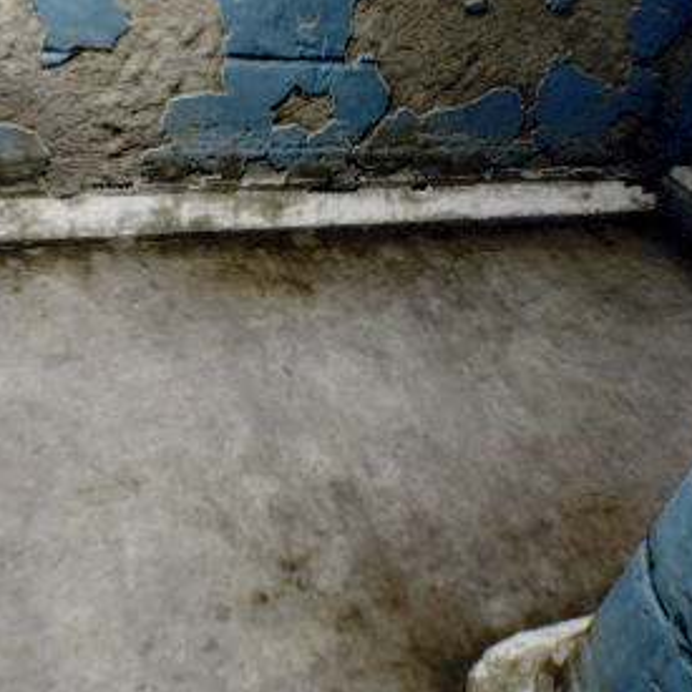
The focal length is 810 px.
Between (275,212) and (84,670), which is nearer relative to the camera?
(84,670)

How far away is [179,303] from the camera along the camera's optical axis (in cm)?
244

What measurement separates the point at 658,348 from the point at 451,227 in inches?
33.0

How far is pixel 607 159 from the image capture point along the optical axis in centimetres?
319

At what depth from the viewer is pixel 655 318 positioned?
9.29 ft

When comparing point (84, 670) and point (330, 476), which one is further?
point (330, 476)

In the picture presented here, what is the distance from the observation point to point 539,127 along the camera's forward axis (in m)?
2.96

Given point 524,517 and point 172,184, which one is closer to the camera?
point 524,517

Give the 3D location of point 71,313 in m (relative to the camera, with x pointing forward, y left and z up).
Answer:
(2.32, 0.80, 0.11)

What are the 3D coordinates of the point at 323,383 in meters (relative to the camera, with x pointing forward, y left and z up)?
(2.30, 0.07, -0.09)

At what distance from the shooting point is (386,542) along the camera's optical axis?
6.43ft

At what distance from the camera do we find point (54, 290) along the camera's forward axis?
2.37 m

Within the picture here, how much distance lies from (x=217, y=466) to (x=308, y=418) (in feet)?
0.96

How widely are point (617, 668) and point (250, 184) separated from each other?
73.5 inches

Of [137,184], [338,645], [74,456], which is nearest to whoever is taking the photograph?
[338,645]

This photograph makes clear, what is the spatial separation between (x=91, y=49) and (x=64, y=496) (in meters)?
1.24

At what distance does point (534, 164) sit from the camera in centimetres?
308

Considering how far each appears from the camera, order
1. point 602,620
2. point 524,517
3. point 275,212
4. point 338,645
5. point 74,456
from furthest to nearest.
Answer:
point 275,212
point 524,517
point 74,456
point 338,645
point 602,620

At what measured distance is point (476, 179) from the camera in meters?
3.01

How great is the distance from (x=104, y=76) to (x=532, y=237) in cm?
168

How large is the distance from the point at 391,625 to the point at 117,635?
22.5 inches

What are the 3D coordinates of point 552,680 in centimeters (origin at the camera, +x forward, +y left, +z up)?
(160, -38, -61)

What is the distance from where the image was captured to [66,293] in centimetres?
237
